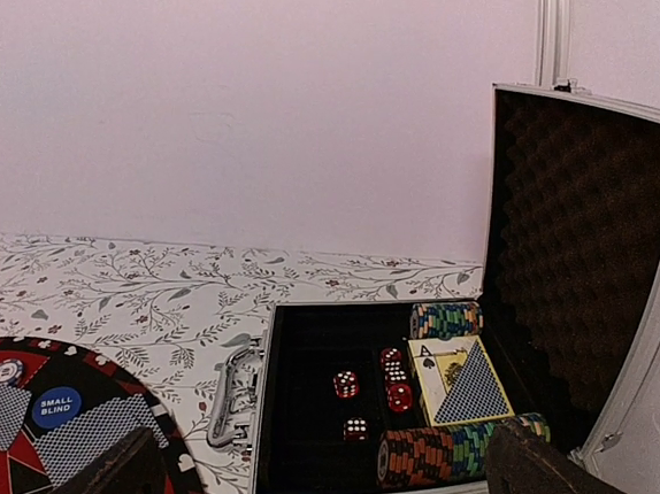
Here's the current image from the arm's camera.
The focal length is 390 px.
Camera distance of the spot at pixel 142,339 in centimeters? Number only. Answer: 35.0
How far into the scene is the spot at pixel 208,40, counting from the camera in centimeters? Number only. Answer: 43.1
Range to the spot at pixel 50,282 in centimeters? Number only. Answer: 44.0
